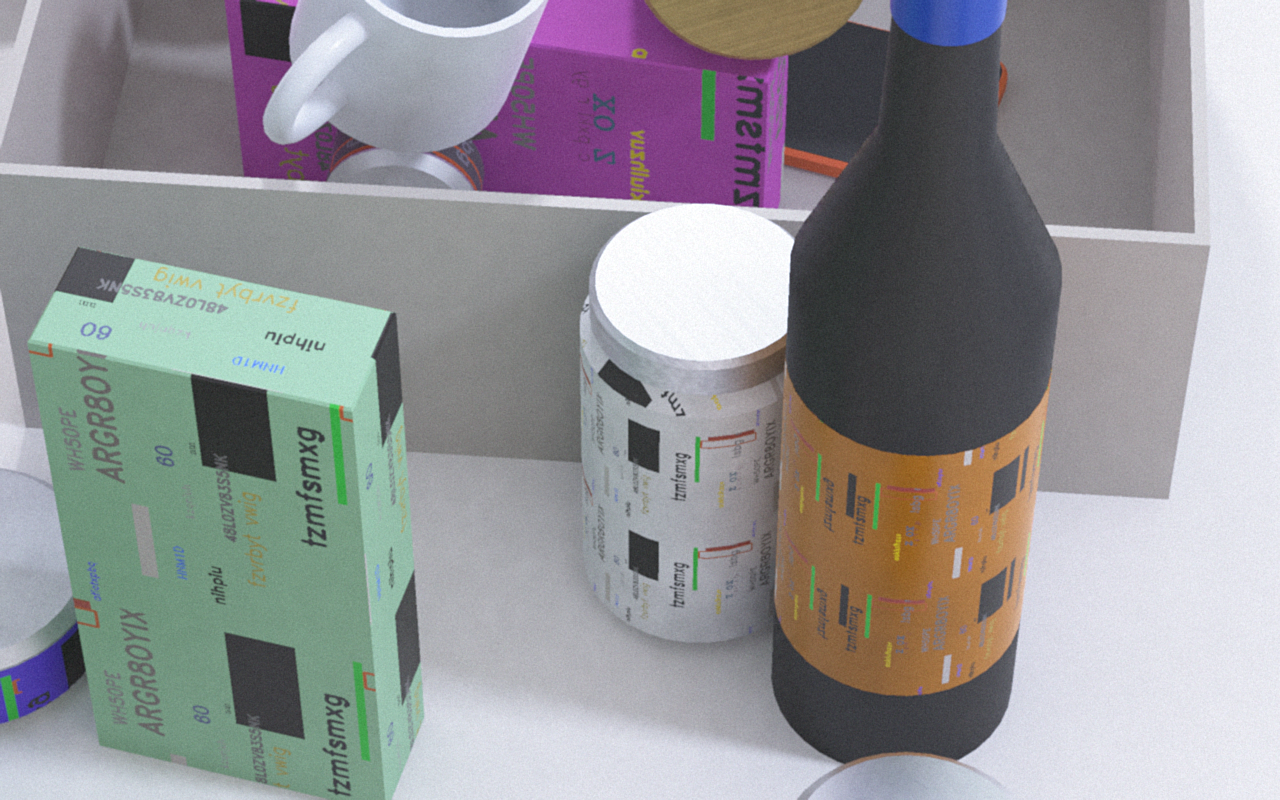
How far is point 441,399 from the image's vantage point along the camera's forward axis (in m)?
1.220

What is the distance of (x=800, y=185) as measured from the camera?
4.332 feet

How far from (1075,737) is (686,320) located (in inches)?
7.41

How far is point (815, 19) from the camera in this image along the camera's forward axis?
1.204 metres

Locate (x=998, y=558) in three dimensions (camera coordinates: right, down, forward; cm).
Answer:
(10.5, 4.6, 109.0)

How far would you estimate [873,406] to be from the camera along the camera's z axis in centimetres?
103.1

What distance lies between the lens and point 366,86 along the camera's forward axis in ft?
3.879

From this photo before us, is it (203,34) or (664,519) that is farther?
(203,34)

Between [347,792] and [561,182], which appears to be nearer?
[347,792]

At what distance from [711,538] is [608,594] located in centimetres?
5.6

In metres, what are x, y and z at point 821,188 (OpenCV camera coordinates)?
(0.064, -0.075, 1.319)

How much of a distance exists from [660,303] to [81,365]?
17.9 cm

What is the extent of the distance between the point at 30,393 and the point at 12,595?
0.101 meters

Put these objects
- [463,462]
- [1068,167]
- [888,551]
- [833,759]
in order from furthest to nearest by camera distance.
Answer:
[1068,167]
[463,462]
[833,759]
[888,551]

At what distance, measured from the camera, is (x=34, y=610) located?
115.2 cm

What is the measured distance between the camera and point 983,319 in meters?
1.012

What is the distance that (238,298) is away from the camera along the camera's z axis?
1.032 meters

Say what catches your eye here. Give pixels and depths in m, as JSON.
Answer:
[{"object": "jar", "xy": [685, 420], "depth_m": 1.102}, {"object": "box", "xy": [235, 522], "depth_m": 1.056}]
